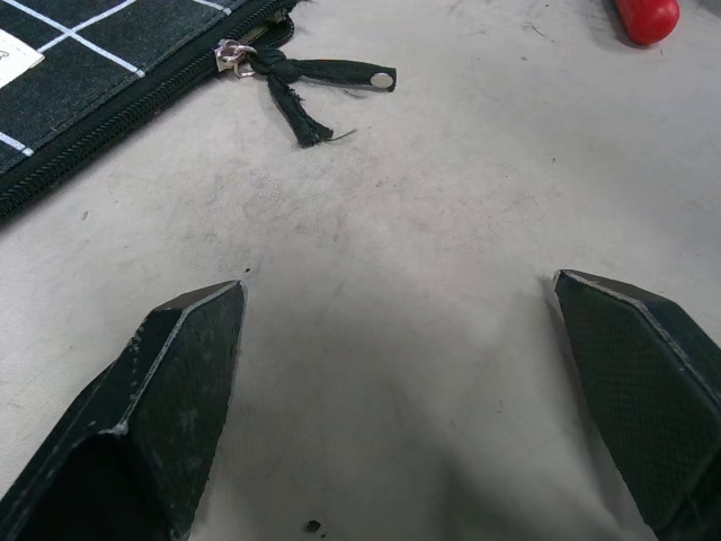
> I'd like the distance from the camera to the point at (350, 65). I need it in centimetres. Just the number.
14.3
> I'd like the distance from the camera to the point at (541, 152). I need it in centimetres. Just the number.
13.0
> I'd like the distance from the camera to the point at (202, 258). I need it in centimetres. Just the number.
11.1
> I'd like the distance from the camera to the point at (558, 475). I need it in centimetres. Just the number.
8.5
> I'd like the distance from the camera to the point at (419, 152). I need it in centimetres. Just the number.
13.0
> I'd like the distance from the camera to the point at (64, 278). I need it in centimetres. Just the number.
10.7
